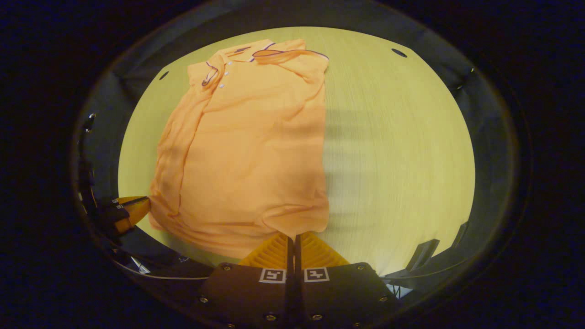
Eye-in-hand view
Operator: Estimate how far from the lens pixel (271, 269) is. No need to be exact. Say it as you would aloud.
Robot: Seven centimetres
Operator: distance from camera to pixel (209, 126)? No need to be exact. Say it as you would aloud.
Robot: Twenty centimetres
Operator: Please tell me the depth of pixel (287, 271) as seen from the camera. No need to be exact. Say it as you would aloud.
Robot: Seven centimetres
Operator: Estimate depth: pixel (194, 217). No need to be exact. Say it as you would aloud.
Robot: Seventeen centimetres
